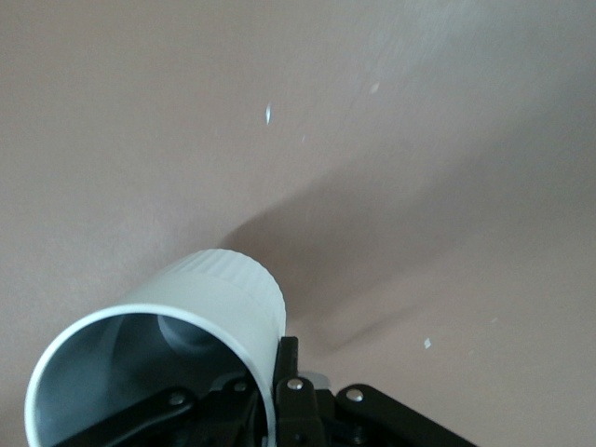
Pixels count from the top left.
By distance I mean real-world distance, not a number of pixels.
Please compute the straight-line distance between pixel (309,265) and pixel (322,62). 13.0 cm
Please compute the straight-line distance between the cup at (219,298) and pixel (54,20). 21.8 cm
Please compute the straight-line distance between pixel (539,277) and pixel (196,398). 23.2 cm
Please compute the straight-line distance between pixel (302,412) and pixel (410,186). 16.9 cm
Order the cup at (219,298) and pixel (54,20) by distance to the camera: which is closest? the cup at (219,298)
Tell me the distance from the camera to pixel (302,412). 9.9 cm
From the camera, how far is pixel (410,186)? 23.3 cm
